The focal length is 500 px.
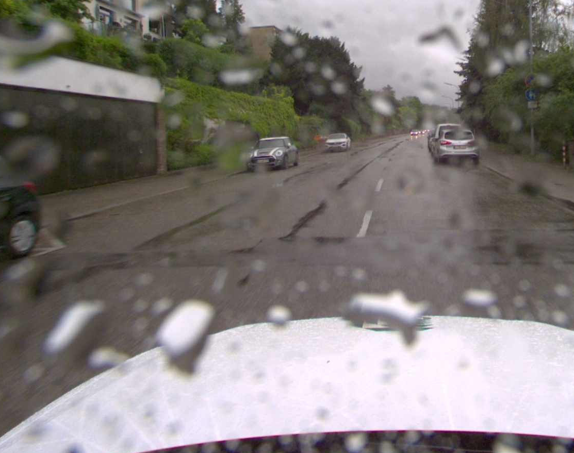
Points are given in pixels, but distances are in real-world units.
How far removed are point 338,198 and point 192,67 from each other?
59.8 ft

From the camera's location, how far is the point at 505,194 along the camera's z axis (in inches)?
426

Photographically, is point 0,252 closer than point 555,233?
No

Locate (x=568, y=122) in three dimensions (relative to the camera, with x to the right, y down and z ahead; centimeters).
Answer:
(1053, -369, 1687)

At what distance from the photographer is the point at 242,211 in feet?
32.9

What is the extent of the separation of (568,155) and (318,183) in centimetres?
880

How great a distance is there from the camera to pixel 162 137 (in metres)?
20.3

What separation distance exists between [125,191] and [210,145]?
12641 mm

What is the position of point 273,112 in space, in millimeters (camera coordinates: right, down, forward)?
(-936, -9033, 40041)

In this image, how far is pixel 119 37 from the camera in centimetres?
1824

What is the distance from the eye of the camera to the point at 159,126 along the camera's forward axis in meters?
20.0

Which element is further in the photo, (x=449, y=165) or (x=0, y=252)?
(x=449, y=165)

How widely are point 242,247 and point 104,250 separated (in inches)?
75.0

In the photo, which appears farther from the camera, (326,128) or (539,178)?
(326,128)

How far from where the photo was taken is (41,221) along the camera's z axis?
25.8 ft

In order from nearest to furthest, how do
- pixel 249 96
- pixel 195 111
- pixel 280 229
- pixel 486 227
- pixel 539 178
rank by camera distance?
pixel 486 227
pixel 280 229
pixel 539 178
pixel 195 111
pixel 249 96

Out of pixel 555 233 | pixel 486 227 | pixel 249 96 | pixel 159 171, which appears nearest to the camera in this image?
pixel 555 233

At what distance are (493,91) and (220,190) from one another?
18821 millimetres

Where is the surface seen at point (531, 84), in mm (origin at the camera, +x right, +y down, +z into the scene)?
(11011, -6144, 20339)

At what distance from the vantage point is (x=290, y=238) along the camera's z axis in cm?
725

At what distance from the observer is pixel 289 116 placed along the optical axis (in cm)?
4462

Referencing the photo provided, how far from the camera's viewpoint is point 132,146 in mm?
18480

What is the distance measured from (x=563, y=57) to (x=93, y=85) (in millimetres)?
19053
